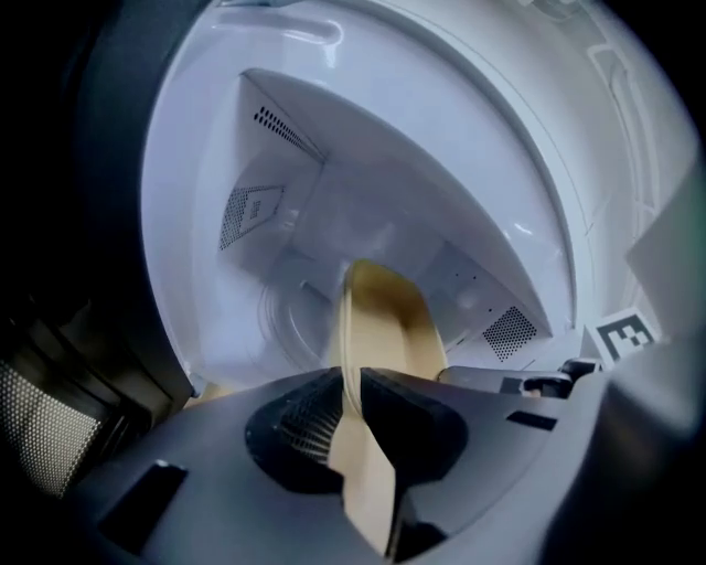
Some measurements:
is there a tan food container here
Yes.
How far from the camera would you say the spot at pixel column 417, row 246 is? Measure in cm. No need to be exact. Just the number.
33
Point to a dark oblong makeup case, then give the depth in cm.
Not in this picture.
